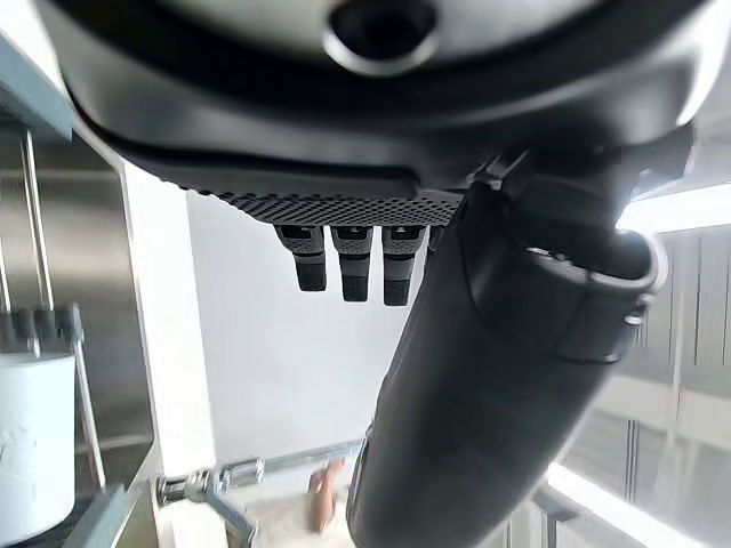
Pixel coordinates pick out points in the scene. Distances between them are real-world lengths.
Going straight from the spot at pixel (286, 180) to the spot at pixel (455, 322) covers 0.043 m.
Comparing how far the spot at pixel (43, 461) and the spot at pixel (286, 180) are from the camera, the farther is the spot at pixel (43, 461).
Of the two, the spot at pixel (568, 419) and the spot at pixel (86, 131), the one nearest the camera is the spot at pixel (568, 419).
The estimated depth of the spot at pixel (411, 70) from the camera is 0.051 m.
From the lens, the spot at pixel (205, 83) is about 0.051 m away.
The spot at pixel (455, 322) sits 0.065 m from the camera.
